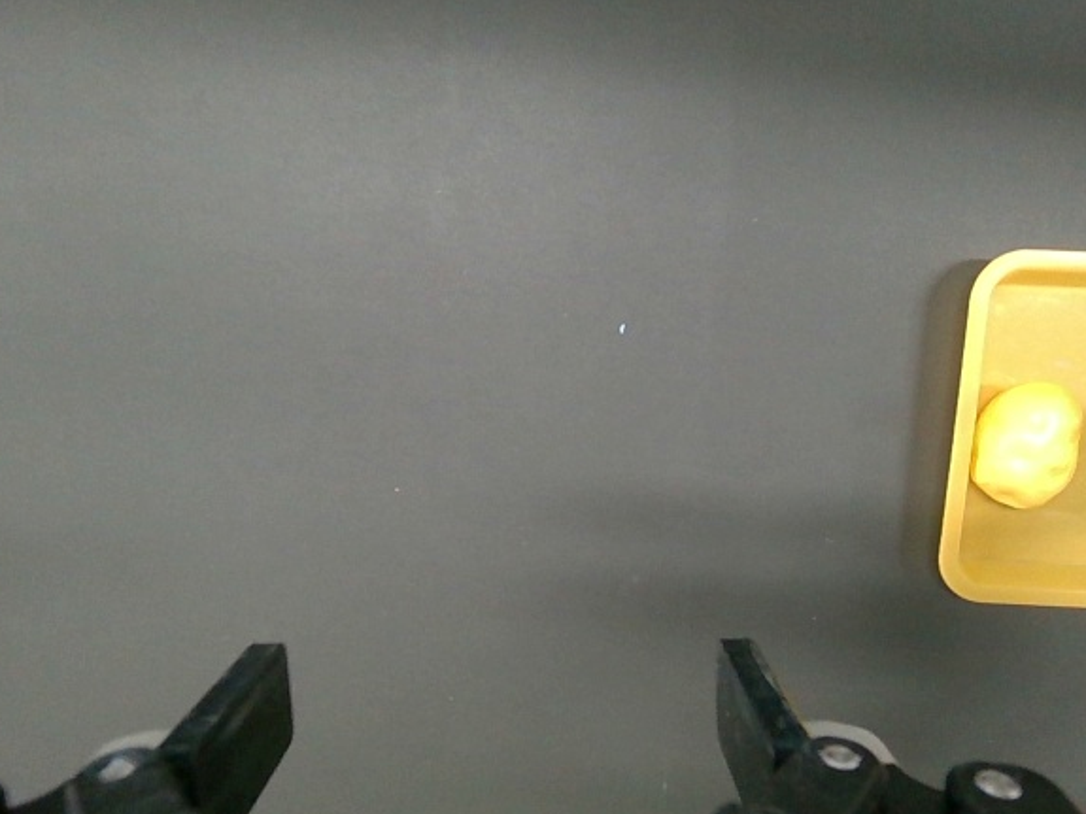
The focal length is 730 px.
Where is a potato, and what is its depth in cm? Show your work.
Location: (1026, 444)
Edge pixels: (1017, 509), (1034, 381)
Apparent size = sqrt((1034 - 1017)^2 + (509 - 381)^2) = 129 px
True size ≈ 9.3 cm
Depth = focal length * true size / apparent size = 730 * 9.3 / 129 = 52.6 cm
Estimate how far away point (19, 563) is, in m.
0.612
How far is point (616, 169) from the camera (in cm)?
54.5
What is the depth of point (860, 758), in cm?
10.4
